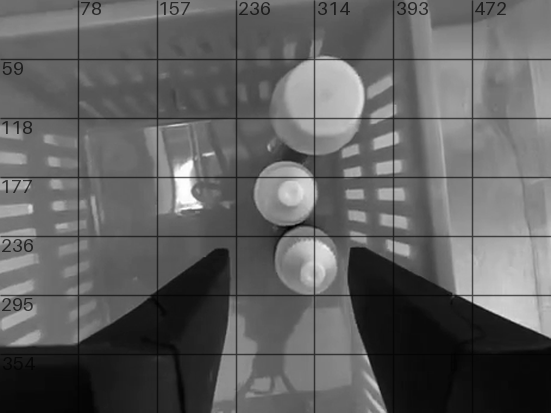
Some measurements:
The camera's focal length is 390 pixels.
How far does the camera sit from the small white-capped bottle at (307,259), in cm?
9.7

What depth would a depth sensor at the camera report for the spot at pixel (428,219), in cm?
8.7

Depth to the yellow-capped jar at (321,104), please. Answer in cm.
7.4

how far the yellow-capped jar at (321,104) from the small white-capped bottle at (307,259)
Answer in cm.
4.0

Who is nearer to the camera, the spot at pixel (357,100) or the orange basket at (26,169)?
spot at pixel (357,100)

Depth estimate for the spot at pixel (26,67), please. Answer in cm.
9.2

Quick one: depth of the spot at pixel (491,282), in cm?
14.6

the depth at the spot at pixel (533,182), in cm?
14.5

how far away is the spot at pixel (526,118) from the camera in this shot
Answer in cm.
14.4

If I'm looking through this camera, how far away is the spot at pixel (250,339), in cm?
14.1

